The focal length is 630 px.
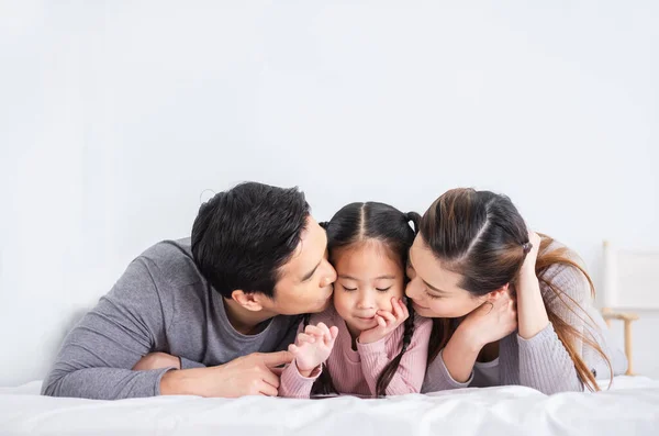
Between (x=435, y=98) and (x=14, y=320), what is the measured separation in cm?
176

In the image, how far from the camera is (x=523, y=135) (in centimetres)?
264

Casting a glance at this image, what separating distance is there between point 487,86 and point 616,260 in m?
0.90

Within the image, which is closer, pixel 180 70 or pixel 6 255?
pixel 6 255

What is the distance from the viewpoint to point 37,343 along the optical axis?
1637 millimetres

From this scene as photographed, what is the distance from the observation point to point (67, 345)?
135 centimetres

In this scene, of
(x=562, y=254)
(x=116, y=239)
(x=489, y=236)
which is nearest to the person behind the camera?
(x=489, y=236)

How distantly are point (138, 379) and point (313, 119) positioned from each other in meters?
1.48

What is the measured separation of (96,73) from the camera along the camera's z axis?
236 centimetres

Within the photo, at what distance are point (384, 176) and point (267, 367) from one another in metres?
1.34

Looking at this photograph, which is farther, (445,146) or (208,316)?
(445,146)

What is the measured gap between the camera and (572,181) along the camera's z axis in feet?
8.74

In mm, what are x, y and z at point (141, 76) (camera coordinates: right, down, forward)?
(-730, -549, 2426)

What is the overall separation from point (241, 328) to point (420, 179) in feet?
4.12

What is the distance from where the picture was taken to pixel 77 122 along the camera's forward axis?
208 centimetres

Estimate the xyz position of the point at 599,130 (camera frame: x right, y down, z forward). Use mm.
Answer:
(1152, -375, 2674)

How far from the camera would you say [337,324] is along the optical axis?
1520 millimetres

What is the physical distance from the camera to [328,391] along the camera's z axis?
5.05 ft

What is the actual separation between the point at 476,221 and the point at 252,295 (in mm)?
510

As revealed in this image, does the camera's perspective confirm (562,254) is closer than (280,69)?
Yes

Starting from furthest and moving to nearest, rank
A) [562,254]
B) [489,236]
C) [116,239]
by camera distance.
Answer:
1. [116,239]
2. [562,254]
3. [489,236]

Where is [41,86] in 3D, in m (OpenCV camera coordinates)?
(-0.78, -0.36, 1.70)

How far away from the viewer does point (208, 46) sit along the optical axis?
2.46 meters
